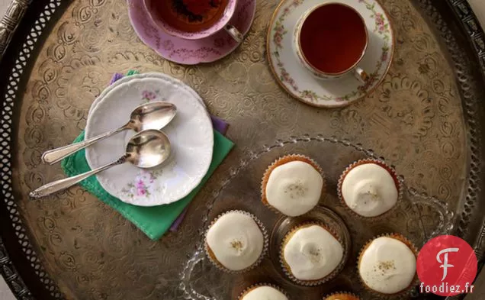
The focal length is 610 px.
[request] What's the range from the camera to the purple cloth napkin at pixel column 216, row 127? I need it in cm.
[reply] The purple cloth napkin at pixel column 216, row 127 has a depth from the camera of 64.2 centimeters.
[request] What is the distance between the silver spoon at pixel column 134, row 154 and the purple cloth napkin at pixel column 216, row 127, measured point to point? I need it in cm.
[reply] A straight line from the silver spoon at pixel column 134, row 154 to the purple cloth napkin at pixel column 216, row 127 would be 9.0 centimeters long.
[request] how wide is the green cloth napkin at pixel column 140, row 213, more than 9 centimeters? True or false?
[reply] True
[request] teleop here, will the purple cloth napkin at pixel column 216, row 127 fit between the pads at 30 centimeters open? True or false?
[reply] True
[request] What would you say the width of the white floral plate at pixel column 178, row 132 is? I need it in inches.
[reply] The breadth of the white floral plate at pixel column 178, row 132 is about 5.3 inches.
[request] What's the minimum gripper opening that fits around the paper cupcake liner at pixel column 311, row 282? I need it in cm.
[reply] The width of the paper cupcake liner at pixel column 311, row 282 is 6.7 centimeters.
